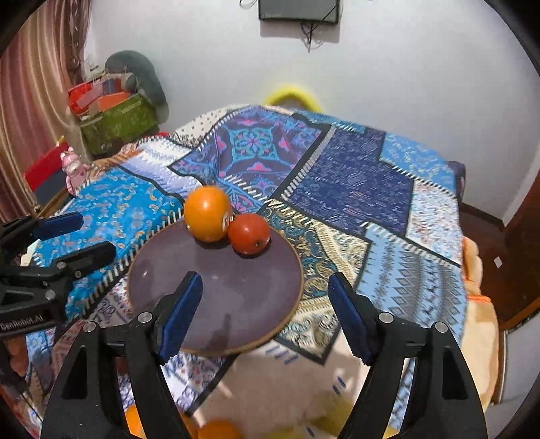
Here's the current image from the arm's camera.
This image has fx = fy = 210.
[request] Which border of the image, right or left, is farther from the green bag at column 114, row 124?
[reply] right
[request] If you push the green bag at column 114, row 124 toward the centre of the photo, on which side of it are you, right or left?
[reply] left
